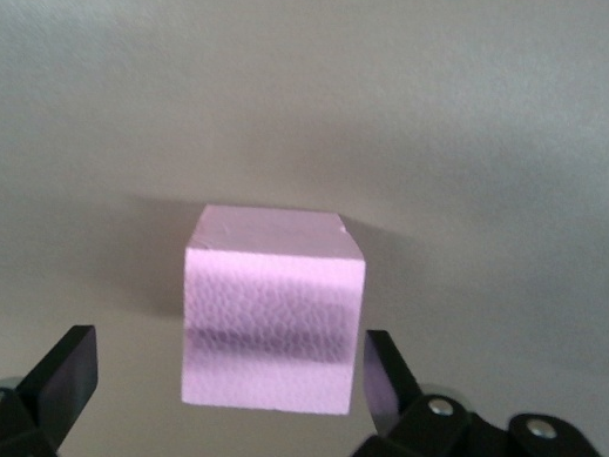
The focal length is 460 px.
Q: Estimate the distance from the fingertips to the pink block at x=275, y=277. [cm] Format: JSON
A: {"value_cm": 3.8}
